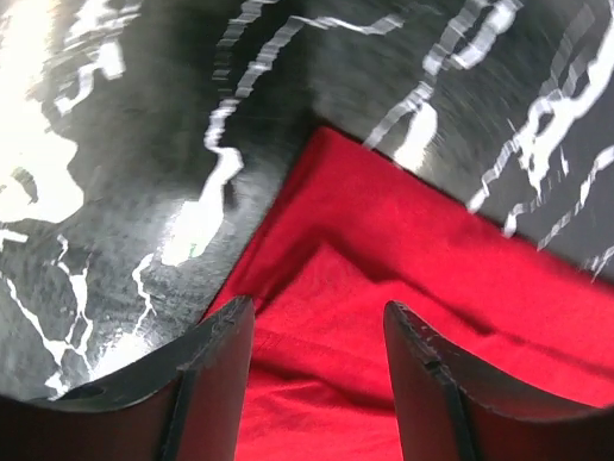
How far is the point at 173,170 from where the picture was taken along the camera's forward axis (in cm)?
16.1

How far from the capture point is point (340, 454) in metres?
0.26

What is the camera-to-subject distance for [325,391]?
232 mm

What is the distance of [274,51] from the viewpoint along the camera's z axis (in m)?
0.15

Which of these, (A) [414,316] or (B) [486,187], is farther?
(B) [486,187]

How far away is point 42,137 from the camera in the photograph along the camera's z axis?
14.6cm

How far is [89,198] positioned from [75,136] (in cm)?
2.2

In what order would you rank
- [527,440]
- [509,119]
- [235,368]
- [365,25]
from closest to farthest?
[527,440] < [235,368] < [365,25] < [509,119]

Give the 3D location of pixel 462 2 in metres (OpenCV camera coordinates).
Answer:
(0.051, -0.074, 0.152)

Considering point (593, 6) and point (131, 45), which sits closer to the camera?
point (131, 45)

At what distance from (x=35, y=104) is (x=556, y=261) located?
22.6 centimetres

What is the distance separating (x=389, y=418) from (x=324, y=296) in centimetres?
10.0

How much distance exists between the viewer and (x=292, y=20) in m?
0.14

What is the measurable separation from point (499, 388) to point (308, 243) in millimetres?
115

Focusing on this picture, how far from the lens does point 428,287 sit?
0.701 feet

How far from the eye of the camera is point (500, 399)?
70mm

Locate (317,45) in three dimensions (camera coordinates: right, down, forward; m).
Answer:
(0.003, -0.058, 0.149)

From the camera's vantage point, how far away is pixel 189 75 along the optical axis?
0.479 ft

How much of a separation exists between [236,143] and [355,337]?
11.0 centimetres

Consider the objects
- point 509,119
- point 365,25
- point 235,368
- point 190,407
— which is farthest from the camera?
point 509,119

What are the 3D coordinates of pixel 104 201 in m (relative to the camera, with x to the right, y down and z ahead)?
(-0.069, -0.010, 0.161)

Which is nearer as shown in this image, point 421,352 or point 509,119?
point 421,352

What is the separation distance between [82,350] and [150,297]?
1.53 inches
